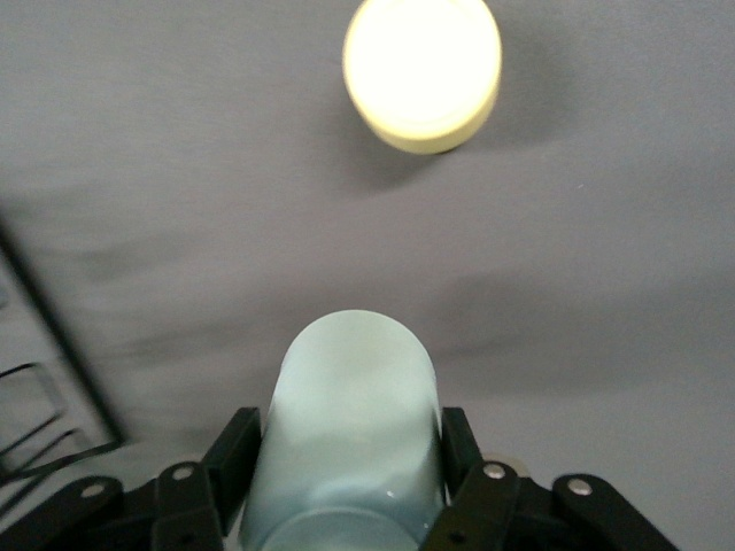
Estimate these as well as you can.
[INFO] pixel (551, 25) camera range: 22 cm.
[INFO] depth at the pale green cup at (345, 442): 12 cm.
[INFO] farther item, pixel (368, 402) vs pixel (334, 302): Pixel (334, 302).
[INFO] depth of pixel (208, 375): 31 cm.
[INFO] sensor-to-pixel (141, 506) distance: 11 cm.
